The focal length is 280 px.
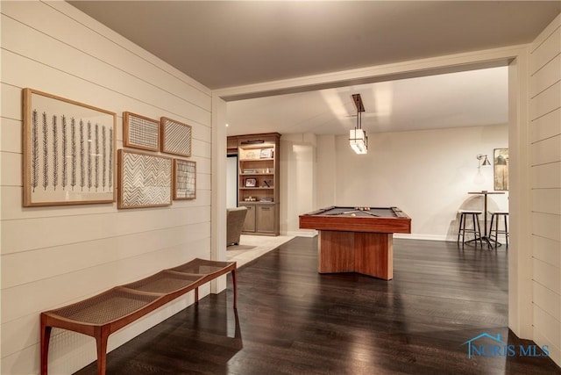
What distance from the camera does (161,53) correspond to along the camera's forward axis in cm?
245

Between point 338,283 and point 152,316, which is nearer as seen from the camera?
point 152,316

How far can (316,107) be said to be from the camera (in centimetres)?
489

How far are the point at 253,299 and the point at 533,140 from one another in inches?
112

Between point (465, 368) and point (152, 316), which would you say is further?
point (152, 316)

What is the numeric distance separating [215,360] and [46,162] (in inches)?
64.7

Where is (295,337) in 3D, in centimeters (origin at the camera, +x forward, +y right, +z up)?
(226, 12, -119)

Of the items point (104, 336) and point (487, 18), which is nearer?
point (104, 336)

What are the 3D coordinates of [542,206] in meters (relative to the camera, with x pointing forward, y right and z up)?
(2.08, 1.92, -0.14)

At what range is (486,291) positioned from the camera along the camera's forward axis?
3271 mm

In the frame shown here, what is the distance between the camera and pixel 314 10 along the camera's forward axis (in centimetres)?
185

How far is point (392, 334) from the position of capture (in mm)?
2307

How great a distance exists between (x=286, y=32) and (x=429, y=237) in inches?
240

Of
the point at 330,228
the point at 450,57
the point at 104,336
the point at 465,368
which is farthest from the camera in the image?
the point at 330,228

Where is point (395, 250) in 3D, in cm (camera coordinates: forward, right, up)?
(540, 219, -120)

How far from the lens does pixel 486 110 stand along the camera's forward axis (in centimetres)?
501

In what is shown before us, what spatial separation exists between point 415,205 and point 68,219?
672cm

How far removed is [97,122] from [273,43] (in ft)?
4.66

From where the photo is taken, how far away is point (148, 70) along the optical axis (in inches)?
96.1

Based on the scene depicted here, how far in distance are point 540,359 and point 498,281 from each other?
1889mm

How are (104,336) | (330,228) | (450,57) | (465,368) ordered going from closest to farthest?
(104,336) → (465,368) → (450,57) → (330,228)

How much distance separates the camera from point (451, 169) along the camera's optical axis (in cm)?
648

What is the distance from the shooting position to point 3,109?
58.2 inches
